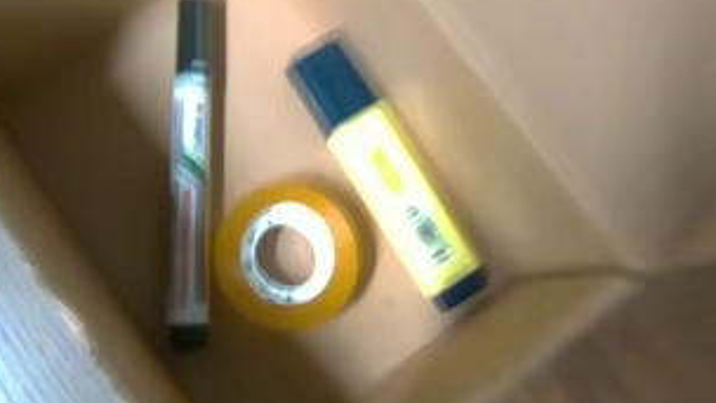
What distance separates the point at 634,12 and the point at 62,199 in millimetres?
222

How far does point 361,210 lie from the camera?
31.4 centimetres

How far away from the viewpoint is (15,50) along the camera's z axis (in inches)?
10.78

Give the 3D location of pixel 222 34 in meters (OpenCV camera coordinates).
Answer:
(-0.057, -0.070, 0.317)

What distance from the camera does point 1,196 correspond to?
0.712 ft

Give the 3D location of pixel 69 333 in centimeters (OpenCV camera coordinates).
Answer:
(-11.2, 5.1, 29.4)

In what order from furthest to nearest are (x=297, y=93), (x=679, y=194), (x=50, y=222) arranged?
1. (x=297, y=93)
2. (x=50, y=222)
3. (x=679, y=194)

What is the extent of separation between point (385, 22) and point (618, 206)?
0.318 ft

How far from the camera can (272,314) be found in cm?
29.1

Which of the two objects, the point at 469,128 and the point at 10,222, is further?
the point at 469,128

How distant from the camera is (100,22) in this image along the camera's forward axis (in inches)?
11.80

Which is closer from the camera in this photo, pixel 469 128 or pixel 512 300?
pixel 469 128

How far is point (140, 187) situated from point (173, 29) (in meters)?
0.068

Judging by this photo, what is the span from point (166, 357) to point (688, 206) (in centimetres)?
19.4

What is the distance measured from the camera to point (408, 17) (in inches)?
9.46

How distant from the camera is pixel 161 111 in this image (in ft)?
1.014

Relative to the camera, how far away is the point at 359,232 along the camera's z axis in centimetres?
31.3

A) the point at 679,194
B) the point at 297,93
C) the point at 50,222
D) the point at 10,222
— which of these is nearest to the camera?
the point at 10,222

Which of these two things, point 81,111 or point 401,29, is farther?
point 81,111

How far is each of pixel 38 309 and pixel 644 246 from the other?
0.721ft

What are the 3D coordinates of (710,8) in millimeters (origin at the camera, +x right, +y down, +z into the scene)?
(123, -68, 268)

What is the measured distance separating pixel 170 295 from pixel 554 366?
158 mm

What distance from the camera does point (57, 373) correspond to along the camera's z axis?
0.955 ft
